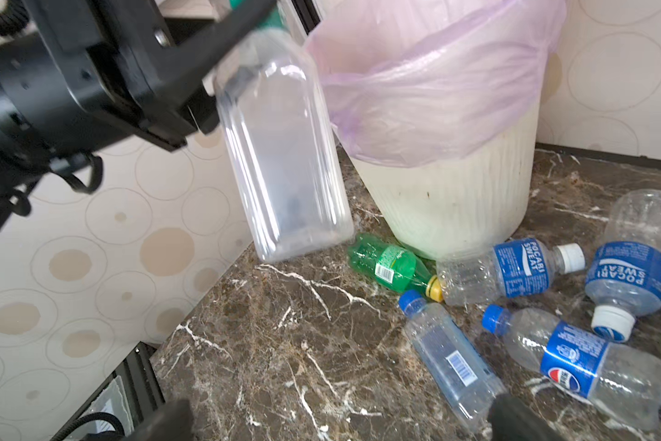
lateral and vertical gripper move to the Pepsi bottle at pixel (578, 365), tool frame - 0.222 m to the right; 0.140 m down.
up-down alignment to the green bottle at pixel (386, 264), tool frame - 0.143 m down.
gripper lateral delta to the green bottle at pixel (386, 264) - 0.069 m to the right.
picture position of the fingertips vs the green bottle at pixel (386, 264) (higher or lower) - Lower.
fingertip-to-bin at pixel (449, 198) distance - 0.302 m.
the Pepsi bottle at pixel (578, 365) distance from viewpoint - 0.284 m.
